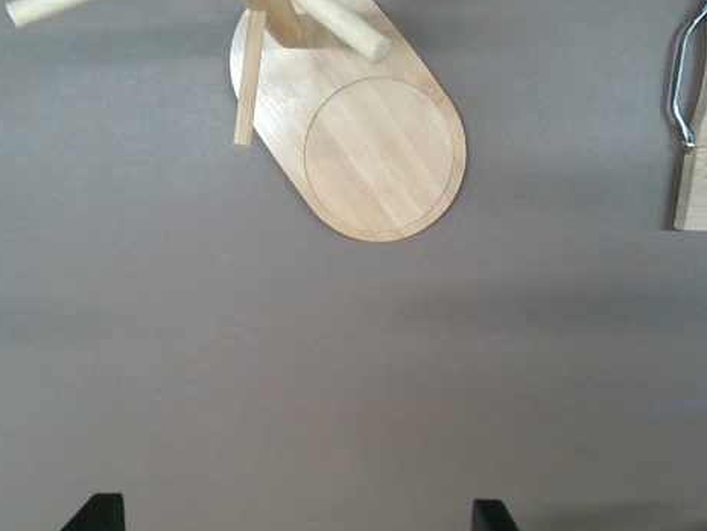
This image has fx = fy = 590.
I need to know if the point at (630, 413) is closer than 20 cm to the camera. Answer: No
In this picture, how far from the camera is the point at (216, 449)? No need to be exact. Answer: Roughly 54 cm
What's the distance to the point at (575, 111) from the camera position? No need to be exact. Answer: Roughly 48 cm
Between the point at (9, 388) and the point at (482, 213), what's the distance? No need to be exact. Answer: Roughly 46 cm
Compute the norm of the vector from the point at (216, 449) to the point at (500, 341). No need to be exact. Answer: Roughly 28 cm
